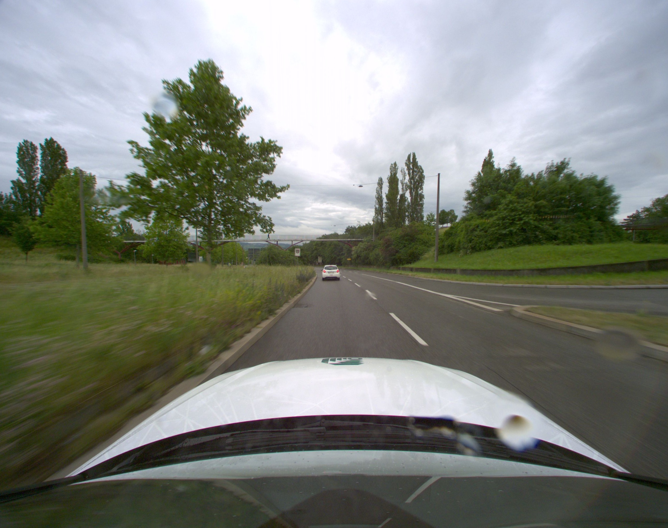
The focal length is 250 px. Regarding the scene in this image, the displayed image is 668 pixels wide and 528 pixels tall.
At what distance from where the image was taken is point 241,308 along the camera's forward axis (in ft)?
17.7

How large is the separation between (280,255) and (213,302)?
32.5 meters

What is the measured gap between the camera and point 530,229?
2178 centimetres

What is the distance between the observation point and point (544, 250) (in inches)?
706

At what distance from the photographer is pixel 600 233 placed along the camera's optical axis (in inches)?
844

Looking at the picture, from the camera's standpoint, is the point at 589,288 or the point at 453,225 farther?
the point at 453,225

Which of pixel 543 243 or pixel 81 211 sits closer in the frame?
pixel 543 243

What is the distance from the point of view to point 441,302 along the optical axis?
9.63 meters

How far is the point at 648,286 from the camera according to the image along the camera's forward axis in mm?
11207

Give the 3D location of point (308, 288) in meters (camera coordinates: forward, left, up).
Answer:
(14.83, 1.80, -1.53)

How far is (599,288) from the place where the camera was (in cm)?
1192

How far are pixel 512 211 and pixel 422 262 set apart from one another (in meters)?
12.7

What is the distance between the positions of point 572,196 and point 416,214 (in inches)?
1881

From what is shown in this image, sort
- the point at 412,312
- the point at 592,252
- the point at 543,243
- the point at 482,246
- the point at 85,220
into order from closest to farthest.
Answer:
1. the point at 412,312
2. the point at 592,252
3. the point at 543,243
4. the point at 482,246
5. the point at 85,220

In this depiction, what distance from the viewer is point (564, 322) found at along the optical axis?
556 cm

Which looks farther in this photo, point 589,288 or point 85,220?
point 85,220

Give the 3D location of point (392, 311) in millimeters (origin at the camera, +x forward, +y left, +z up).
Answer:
(7922, -1716, -1534)

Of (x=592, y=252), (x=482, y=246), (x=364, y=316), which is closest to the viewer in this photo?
(x=364, y=316)

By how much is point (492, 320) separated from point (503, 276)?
489 inches

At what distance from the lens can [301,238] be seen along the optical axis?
67.1 m

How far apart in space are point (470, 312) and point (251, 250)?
156ft

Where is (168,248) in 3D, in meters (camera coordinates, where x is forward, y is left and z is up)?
(46.14, 31.50, 2.51)

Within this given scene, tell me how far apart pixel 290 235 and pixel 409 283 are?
5206 cm
